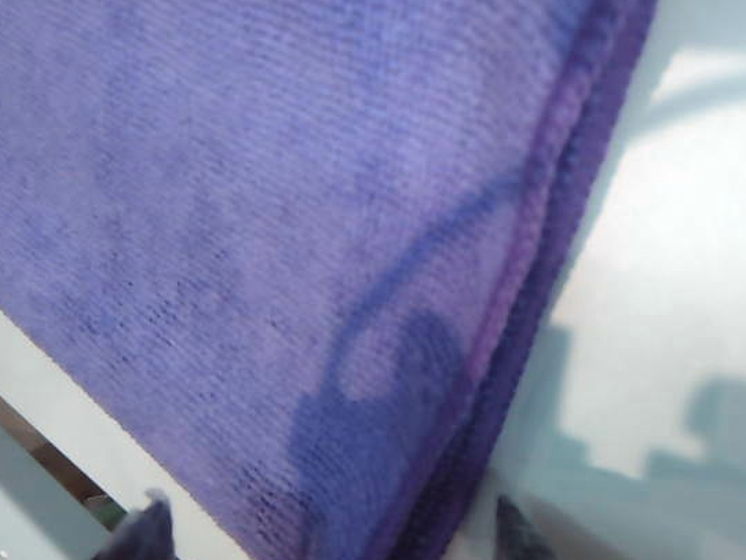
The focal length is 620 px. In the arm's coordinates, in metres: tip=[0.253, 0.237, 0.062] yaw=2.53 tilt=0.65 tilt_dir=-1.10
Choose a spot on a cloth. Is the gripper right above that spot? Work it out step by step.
Cloth: at (271, 174)
Spot straight below the gripper: (402, 448)
Error right in the picture ~ -0.031 m
Error up in the picture ~ 0.046 m
Picture right, in the arm's axes = (cos(yaw), sin(yaw)) = (cos(2.53), sin(2.53)) = (-0.819, 0.574)
Picture up, in the arm's axes = (-sin(yaw), cos(yaw)) = (-0.574, -0.819)
Move = error right * picture right + error up * picture up = -0.031 * (-0.819, 0.574) + 0.046 * (-0.574, -0.819) = (-0.001, -0.055) m
New position = tip + move = (0.253, 0.237) + (-0.001, -0.055) = (0.252, 0.182) m
Length of the move = sqrt((-0.001)**2 + (-0.055)**2) = 0.055 m
Lined up (within 0.02 m)? 0.055 >= 0.02, so no
